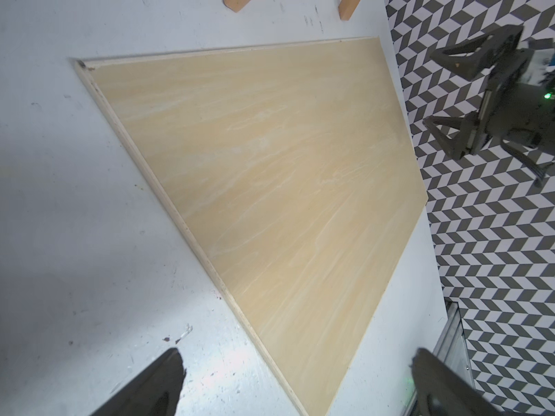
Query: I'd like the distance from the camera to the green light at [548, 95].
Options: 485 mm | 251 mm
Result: 251 mm
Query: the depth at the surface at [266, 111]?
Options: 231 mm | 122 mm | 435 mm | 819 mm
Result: 231 mm
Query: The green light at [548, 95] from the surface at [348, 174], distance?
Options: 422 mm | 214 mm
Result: 214 mm
